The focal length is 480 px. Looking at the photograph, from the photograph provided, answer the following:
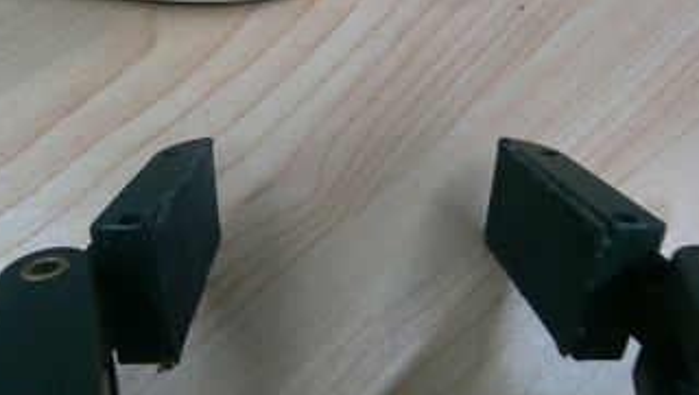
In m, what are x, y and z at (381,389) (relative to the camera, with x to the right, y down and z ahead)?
(0.006, 0.038, 0.094)

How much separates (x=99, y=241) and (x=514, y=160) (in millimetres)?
68

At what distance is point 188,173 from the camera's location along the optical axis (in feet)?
0.26

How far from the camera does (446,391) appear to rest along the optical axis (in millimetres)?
95

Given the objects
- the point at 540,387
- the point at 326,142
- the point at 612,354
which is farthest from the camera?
the point at 326,142

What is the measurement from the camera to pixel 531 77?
130mm

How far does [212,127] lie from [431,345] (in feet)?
0.24

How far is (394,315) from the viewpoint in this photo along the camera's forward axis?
100 mm

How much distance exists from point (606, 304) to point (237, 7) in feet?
0.39

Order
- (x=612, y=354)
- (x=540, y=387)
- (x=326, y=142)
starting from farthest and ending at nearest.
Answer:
1. (x=326, y=142)
2. (x=540, y=387)
3. (x=612, y=354)

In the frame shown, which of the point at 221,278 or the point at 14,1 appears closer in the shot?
the point at 221,278

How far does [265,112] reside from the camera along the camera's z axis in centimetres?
12.0

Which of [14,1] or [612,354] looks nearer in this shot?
[612,354]

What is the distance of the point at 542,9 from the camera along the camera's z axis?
141 millimetres

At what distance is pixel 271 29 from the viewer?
0.13m

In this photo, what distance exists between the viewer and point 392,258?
0.346 feet

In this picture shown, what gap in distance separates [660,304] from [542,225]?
0.77 inches

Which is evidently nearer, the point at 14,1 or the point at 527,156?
the point at 527,156

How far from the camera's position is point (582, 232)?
6.8 cm

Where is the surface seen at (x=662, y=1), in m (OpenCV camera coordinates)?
(0.094, -0.059, 0.145)

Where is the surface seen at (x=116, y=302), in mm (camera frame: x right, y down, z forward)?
(-34, 15, 67)

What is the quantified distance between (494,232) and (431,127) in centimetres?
3.2

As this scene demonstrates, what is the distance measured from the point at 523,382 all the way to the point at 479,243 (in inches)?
1.17
